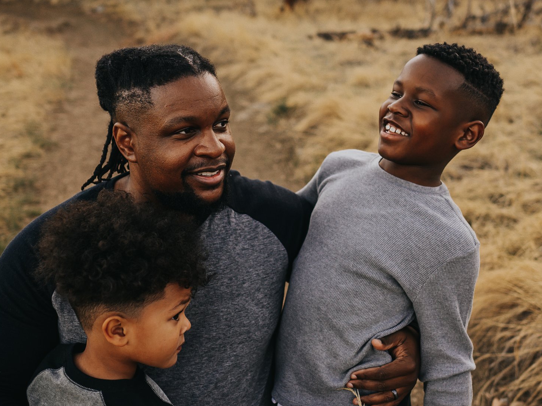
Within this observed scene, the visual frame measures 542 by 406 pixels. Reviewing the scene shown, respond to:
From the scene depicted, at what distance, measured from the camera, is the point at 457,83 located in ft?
4.95

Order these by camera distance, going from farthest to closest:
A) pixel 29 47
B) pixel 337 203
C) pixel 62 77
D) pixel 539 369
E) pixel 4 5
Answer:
pixel 4 5
pixel 29 47
pixel 62 77
pixel 539 369
pixel 337 203

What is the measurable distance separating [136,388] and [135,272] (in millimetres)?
297

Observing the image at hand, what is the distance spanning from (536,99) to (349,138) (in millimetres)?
2091

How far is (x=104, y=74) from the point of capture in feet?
5.15

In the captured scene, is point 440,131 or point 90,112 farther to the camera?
point 90,112

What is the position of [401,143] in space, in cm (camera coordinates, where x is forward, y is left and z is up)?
(152, -38, 17)

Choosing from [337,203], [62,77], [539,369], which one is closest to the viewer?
[337,203]

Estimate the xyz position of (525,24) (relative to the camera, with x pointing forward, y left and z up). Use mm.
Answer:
(9075, -4307, 3015)

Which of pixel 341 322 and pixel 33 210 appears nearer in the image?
pixel 341 322

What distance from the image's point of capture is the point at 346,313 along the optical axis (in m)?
1.45

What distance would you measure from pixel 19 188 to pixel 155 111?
4.25m

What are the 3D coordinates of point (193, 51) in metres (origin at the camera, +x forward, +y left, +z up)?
(1.56, 0.23, 0.45)

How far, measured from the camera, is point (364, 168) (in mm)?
1640

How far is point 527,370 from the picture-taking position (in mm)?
2539

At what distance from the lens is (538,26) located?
8.66 meters

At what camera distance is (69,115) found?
7.30m

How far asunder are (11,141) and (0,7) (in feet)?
46.3

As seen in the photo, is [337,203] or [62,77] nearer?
[337,203]

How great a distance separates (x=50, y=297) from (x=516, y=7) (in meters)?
10.2

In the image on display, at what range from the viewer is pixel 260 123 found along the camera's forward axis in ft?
21.6

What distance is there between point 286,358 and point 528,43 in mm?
7935

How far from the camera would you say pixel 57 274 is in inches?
46.0
